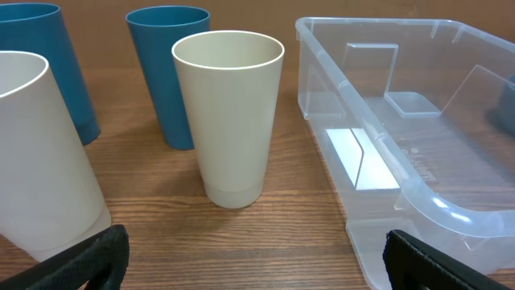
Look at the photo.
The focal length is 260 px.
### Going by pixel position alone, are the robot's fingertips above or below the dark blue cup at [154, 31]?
The robot's fingertips appear below the dark blue cup at [154, 31] in the frame.

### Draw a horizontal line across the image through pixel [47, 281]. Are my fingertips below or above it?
The fingertips appear above pixel [47, 281] in the image.

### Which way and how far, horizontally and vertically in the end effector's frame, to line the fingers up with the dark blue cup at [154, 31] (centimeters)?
To center the dark blue cup at [154, 31] on the tool axis, the gripper moves 10.3 centimeters to the left and 6.1 centimeters up.

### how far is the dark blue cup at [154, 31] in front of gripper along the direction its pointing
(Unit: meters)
Estimated 0.209 meters.

